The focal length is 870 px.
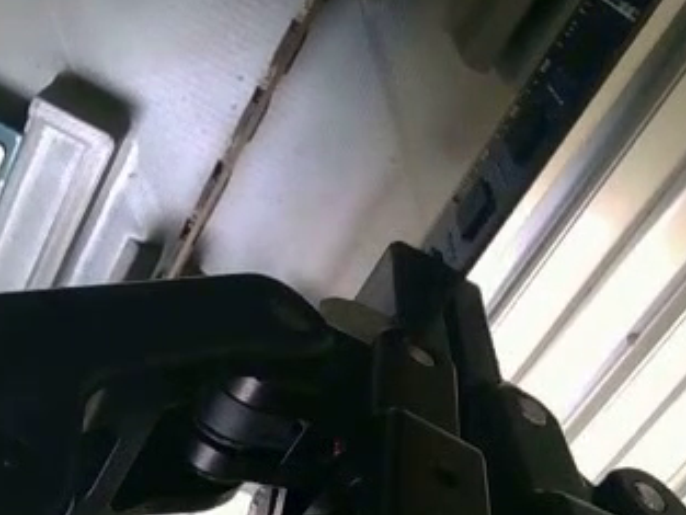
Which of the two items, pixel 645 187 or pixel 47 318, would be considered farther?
pixel 645 187

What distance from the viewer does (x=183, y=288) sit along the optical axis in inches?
4.11

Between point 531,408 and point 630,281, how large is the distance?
9.9cm

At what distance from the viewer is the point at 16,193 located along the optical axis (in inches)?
7.25

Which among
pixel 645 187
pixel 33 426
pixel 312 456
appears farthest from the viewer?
pixel 645 187

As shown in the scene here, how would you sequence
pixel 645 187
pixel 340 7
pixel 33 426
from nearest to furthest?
pixel 33 426, pixel 340 7, pixel 645 187

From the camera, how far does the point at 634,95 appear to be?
7.45 inches

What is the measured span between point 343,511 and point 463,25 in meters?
0.12

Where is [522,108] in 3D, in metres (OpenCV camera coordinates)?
(0.030, -0.025, 0.145)

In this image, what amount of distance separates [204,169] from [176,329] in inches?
3.89

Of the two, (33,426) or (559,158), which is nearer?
(33,426)

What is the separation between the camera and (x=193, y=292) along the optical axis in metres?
0.10

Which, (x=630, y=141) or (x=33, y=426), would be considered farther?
(x=630, y=141)

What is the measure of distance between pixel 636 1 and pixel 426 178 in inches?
2.73

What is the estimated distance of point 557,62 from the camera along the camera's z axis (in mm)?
140

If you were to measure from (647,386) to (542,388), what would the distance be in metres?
0.03

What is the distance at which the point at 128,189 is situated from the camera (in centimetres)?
19.3

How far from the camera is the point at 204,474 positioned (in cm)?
10.9

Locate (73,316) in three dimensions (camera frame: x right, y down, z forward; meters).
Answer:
(-0.028, 0.006, 0.091)

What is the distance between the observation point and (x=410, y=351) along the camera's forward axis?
0.12 metres

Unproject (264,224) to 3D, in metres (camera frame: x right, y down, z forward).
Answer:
(-0.017, -0.007, 0.196)

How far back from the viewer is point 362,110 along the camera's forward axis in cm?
18.5

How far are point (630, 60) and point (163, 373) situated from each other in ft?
0.44
